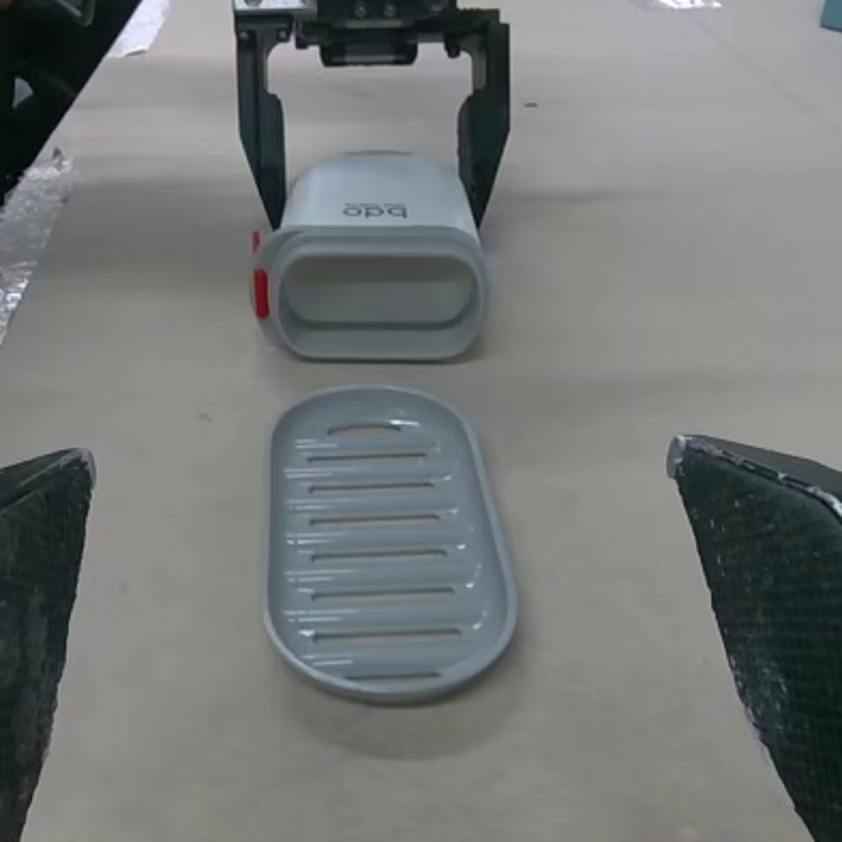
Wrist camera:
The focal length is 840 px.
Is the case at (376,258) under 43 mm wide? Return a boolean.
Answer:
false
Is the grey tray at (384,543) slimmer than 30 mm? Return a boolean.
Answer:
false
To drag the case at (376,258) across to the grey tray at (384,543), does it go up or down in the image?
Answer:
down
